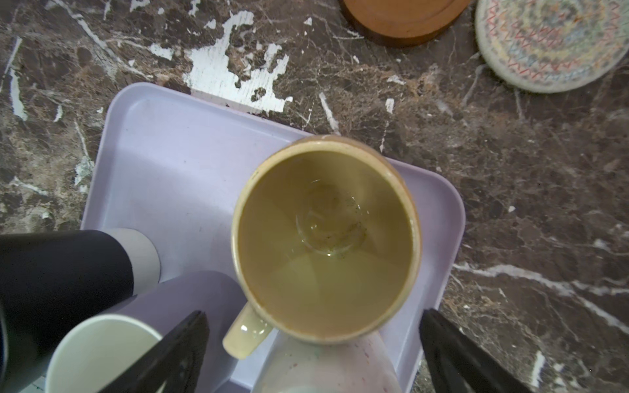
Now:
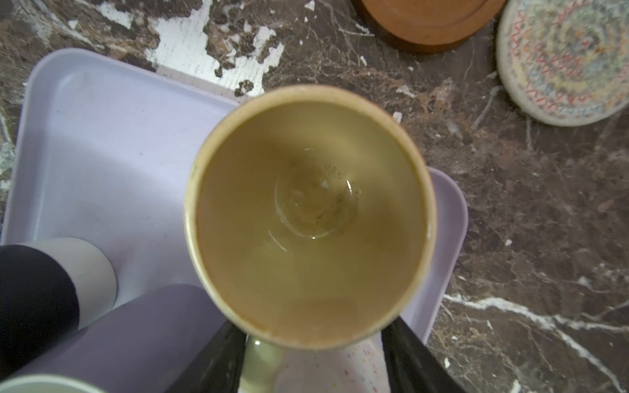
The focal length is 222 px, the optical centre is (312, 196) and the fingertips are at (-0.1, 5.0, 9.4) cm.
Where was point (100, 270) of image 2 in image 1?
[149, 254]
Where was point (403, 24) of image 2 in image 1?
[387, 24]
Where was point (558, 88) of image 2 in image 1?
[540, 59]
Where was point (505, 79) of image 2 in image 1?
[486, 57]
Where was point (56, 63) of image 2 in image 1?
[127, 94]
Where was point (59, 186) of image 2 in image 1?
[122, 189]
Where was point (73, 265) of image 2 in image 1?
[131, 249]
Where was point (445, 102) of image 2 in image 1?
[433, 85]
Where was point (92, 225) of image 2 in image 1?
[144, 219]
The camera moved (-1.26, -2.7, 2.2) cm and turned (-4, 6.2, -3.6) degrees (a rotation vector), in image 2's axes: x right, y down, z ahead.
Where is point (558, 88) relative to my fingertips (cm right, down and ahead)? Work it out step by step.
In image 1: (540, 59)
Lens distortion: small
Without the rotation = (540, 59) rotated by (4, -6.2, 3.6) degrees = (511, 65)
Shift in x = 511 - 558 = -47 px
Pixels from centre = 511 - 312 = 199 px
Depth = (focal length × move right - pixels from centre × move ahead) / shift = (222 × (-1.26) - 199 × 2.2) / (-47) = (-279.72 - 437.8) / (-47) = -717.52 / (-47) = 15.3 cm
Right of the camera ≈ 17.0 cm
Down from the camera ≈ -7.0 cm
From the fingertips = (right, down, depth) - fingertips = (17.0, -7.0, 15.3) - (-0.1, 5.0, 9.4) = (17.1, -12.0, 5.9) cm
Between the fingers? no
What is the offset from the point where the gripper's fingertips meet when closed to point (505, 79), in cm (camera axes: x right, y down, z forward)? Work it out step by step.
In image 1: (486, 57)
Lens distortion: small
Without the rotation = (486, 57) rotated by (4, -6.2, 3.6) degrees = (465, 57)
Shift in x = 465 - 505 = -40 px
Pixels from centre = 465 - 312 = 153 px
Depth = (focal length × move right - pixels from centre × move ahead) / shift = (222 × (-1.26) - 153 × 2.2) / (-40) = (-279.72 - 336.6) / (-40) = -616.32 / (-40) = 15.4 cm
Right of the camera ≈ 13.4 cm
Down from the camera ≈ -7.7 cm
From the fingertips = (right, down, depth) - fingertips = (13.4, -7.7, 15.4) - (-0.1, 5.0, 9.4) = (13.5, -12.7, 6.0) cm
Between the fingers? no
